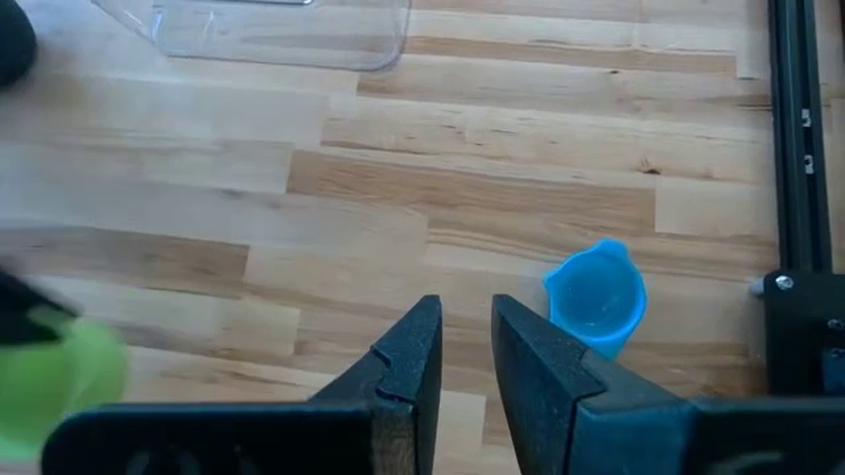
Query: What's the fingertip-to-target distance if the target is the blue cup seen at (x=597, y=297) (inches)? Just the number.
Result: 8.4
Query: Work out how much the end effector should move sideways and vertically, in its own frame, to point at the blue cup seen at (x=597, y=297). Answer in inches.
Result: 4.1 to the right, 3.4 down
